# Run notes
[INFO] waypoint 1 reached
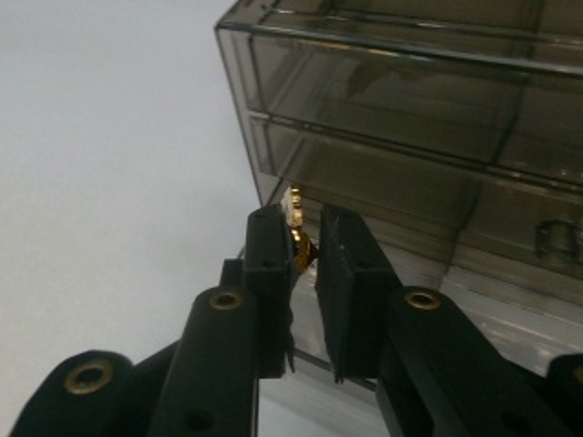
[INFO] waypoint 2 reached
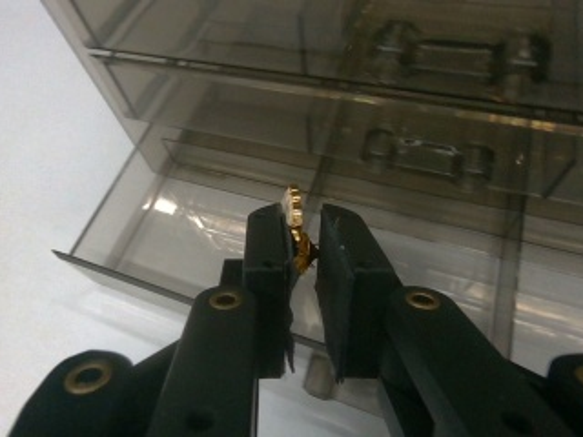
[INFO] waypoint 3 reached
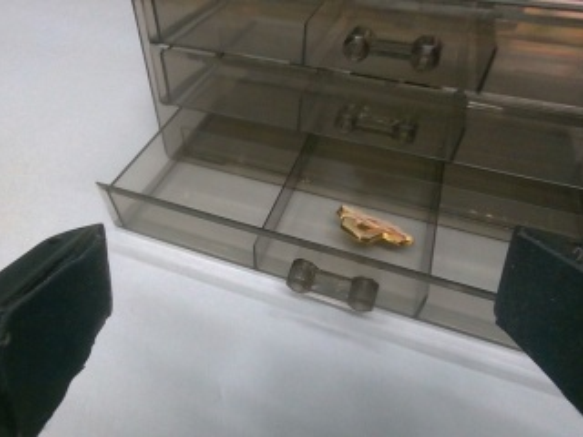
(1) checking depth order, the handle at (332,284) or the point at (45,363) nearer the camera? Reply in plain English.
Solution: Pretty sure it's the point at (45,363).
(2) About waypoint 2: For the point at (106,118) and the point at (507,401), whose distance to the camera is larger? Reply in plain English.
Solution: The point at (106,118) sits farther back.
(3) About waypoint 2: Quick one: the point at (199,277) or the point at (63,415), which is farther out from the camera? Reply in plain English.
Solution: The point at (199,277) is deeper.
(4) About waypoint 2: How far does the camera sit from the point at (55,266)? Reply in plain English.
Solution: 17.1 centimeters.
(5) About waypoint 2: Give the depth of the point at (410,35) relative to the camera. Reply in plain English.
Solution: I'd say 8.9 centimeters.
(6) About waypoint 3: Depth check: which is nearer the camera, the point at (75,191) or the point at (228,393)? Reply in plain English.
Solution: The closer one is the point at (228,393).
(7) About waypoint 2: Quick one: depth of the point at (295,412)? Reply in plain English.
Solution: 13.5 centimeters or so.
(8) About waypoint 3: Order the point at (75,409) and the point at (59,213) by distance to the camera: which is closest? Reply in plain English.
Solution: Looks like the point at (75,409).
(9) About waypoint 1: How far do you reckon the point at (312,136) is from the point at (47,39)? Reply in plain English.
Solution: Somewhere around 30.9 centimeters.
